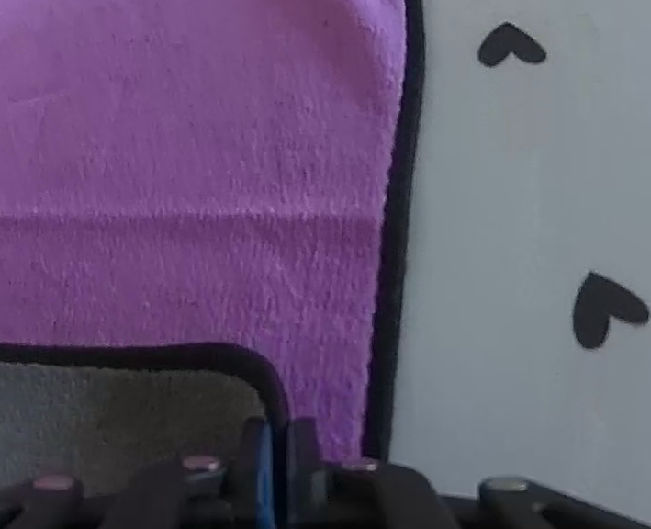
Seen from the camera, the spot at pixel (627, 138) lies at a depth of 22.6 cm.
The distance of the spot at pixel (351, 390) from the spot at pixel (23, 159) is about 18.0 cm.
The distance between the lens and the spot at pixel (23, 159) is 27.7 cm.
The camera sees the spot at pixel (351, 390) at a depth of 20.0 cm.
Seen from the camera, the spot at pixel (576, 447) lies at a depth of 18.1 cm.
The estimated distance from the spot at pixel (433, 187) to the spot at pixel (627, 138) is 7.4 cm.
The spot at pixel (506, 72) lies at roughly 25.1 cm from the camera.
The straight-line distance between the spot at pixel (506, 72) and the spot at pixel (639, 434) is 14.4 cm.
